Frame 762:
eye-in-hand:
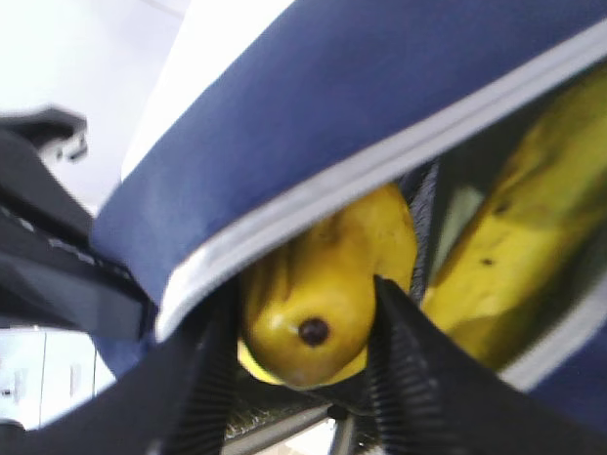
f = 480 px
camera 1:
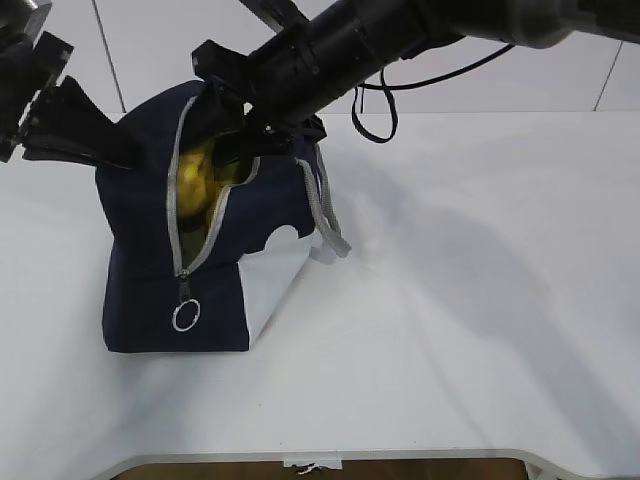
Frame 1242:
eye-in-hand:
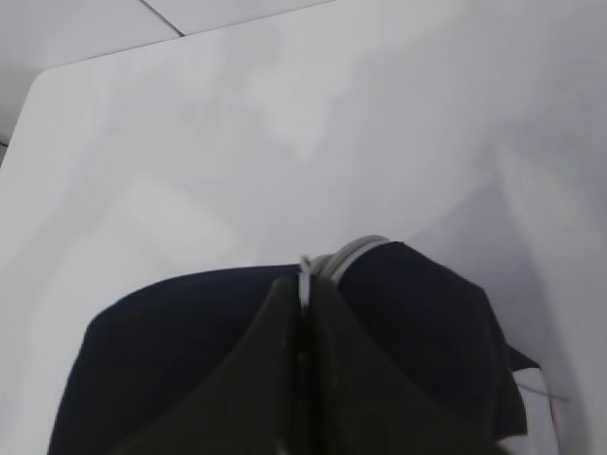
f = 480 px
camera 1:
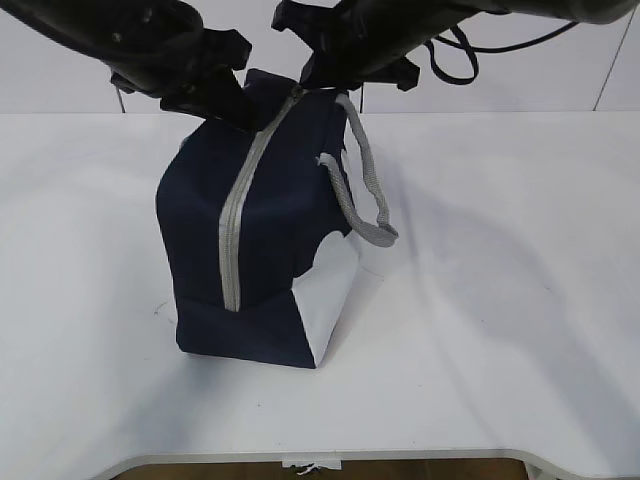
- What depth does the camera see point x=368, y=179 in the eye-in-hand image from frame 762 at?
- approx. 8.8 cm
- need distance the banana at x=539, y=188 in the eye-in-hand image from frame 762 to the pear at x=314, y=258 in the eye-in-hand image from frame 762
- approx. 8.7 cm
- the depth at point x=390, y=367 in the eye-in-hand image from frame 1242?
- approx. 8.0 cm
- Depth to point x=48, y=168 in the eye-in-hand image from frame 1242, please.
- approx. 55.9 cm
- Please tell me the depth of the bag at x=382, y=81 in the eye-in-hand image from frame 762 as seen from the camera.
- approx. 9.3 cm
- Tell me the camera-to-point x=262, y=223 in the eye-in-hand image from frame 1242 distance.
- approx. 37.9 cm
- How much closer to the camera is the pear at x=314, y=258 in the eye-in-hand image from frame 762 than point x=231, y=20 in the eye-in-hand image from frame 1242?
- 35.9 cm
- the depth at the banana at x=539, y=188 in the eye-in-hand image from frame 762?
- approx. 14.9 cm
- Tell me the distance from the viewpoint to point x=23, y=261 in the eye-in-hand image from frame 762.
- approx. 12.7 cm
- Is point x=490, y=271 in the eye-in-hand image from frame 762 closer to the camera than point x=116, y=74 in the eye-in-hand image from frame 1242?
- yes
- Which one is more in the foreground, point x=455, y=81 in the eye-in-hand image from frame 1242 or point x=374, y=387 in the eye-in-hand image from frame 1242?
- point x=374, y=387 in the eye-in-hand image from frame 1242
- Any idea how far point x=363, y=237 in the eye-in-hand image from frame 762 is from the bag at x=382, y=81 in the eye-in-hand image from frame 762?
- approx. 3.8 cm
